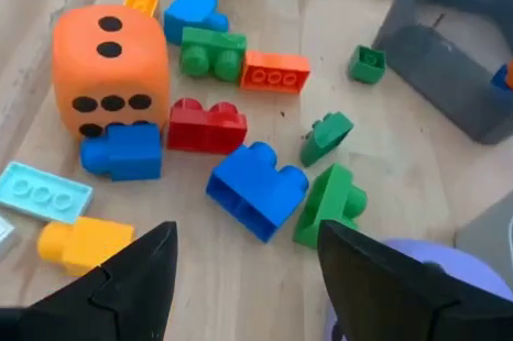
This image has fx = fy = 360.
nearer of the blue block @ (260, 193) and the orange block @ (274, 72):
the blue block
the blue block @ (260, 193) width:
63 mm
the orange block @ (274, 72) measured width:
36 mm
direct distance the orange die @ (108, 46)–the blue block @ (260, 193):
148 mm
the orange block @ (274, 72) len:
65 mm
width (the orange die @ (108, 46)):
77 mm
